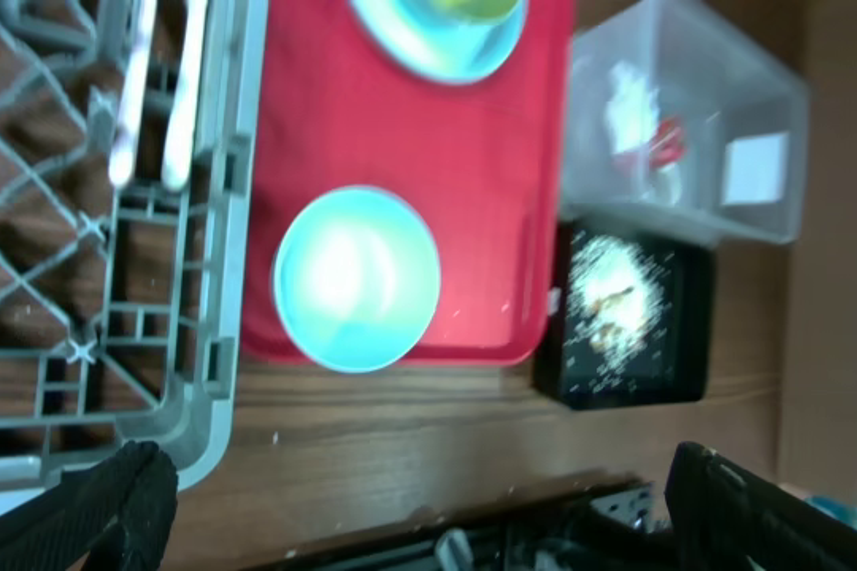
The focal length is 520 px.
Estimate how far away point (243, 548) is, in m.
0.34
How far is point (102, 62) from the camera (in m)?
0.28
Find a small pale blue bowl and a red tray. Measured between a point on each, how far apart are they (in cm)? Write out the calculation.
Small pale blue bowl: pixel (354, 270), depth ~ 36.5 cm
Red tray: pixel (362, 126), depth ~ 38.0 cm
Offset across the image ~ 10.7 cm
Depth offset = 38.0 - 36.5 = 1.5 cm
Distance = sqrt(offset across the image**2 + depth offset**2) = sqrt(10.7**2 + 1.5**2) = 10.8 cm
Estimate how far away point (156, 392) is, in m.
0.30
